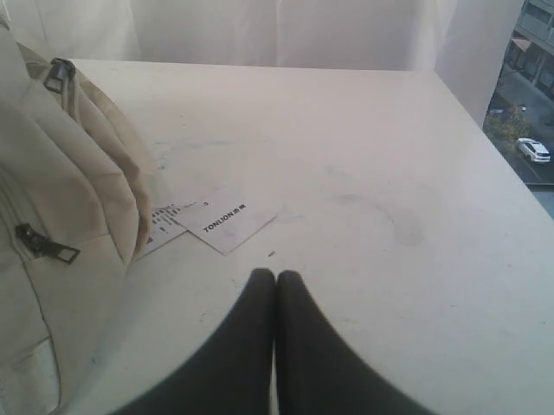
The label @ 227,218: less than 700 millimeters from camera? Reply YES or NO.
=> YES
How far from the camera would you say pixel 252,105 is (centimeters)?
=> ~59.1 centimeters
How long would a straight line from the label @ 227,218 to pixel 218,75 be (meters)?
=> ~0.366 meters
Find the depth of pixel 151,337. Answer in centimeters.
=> ~28.5 centimeters
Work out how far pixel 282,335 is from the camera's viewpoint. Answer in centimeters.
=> ~9.0 centimeters
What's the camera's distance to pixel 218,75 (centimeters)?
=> ~68.4 centimeters
